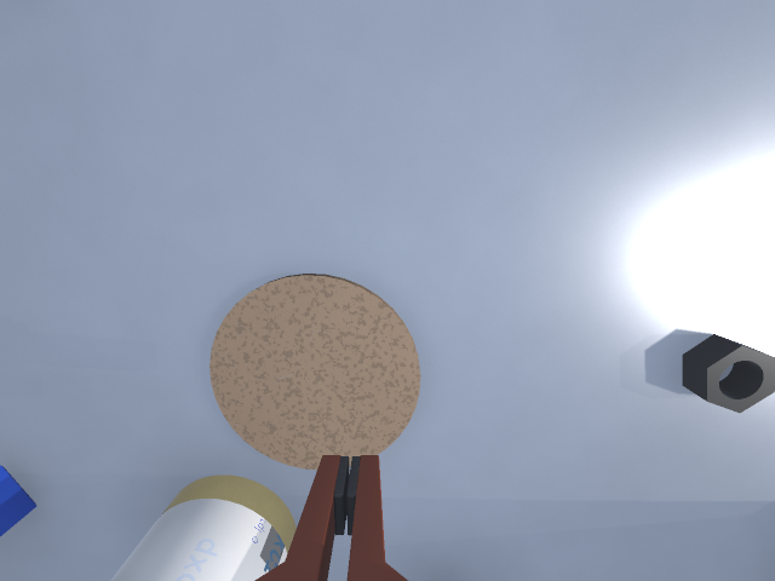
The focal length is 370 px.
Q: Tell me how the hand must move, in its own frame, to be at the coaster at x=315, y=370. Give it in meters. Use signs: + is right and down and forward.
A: -0.021, -0.003, 0.060
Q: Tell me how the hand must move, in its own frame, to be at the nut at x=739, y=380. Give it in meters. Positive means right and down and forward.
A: 0.158, -0.002, 0.053
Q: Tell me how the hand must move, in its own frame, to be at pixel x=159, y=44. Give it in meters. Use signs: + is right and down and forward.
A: -0.075, -0.132, 0.065
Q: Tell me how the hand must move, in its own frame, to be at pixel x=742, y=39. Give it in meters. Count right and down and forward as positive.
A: 0.136, -0.131, 0.059
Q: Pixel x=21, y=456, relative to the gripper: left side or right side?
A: left
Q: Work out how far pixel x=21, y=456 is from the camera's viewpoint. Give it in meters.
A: 0.183
